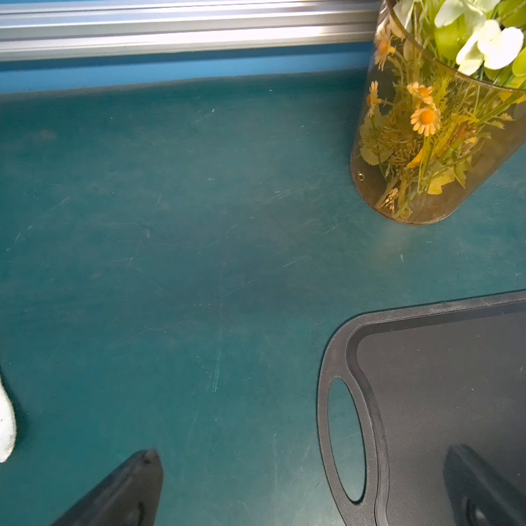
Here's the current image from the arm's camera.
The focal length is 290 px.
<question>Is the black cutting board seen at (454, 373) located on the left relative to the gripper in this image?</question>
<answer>No.</answer>
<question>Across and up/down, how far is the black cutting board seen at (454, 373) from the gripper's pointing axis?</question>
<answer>14.4 cm to the right, then 11.6 cm down.</answer>
